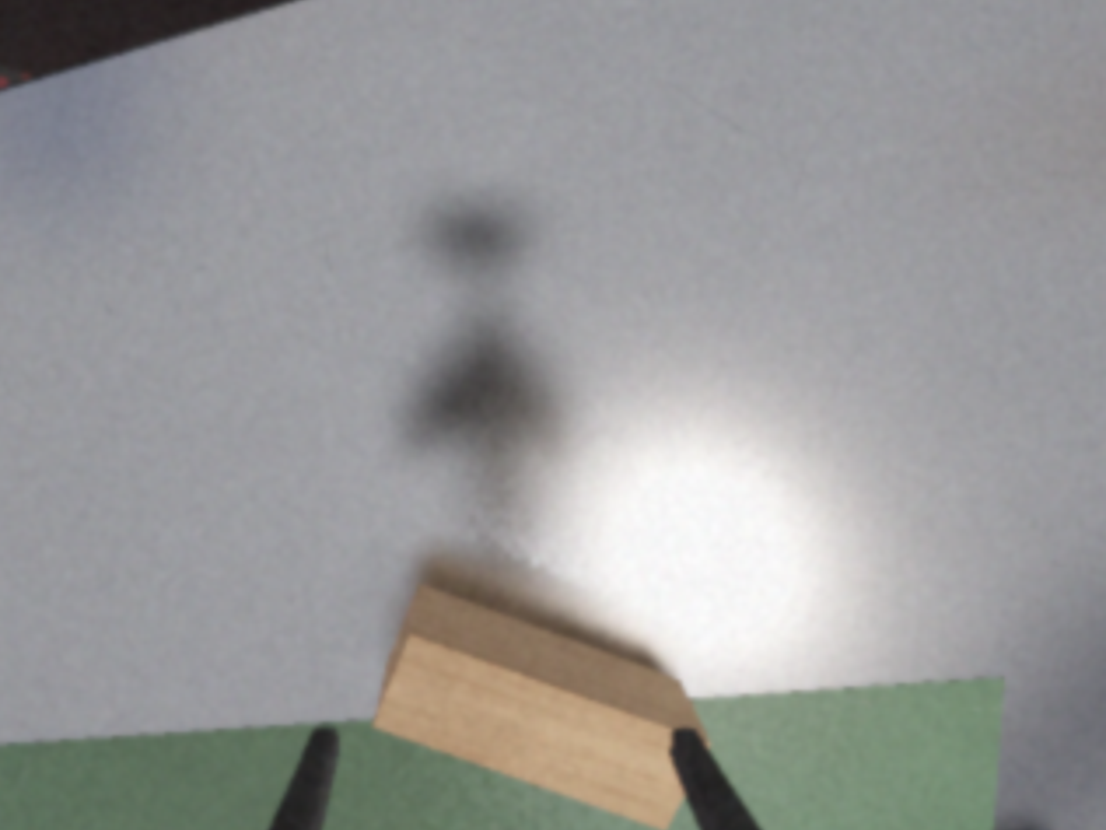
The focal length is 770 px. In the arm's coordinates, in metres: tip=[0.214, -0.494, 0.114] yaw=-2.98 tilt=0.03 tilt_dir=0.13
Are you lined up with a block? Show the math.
Block: pixel (537, 705)
Spot straight below the gripper: (492, 544)
Gap right in the image: about 0.013 m
Gap up in the image: about -0.037 m
Image right, in the arm's axes = (cos(yaw), sin(yaw)) = (cos(-2.98), sin(-2.98)) = (-0.987, -0.161)
Image up, in the arm's axes = (-sin(yaw), cos(yaw)) = (0.161, -0.987)
Move = gap right * image right + gap up * image up = 0.013 * (-0.987, -0.161) + (-0.037) * (0.161, -0.987) = (-0.019, 0.034) m
Goal = tip + move = (0.214, -0.494) + (-0.019, 0.034) = (0.195, -0.460) m
Length of the move = sqrt((-0.019)^2 + 0.034^2) = 0.039 m
Lined up (within 0.02 m)? 0.039 >= 0.02, so no
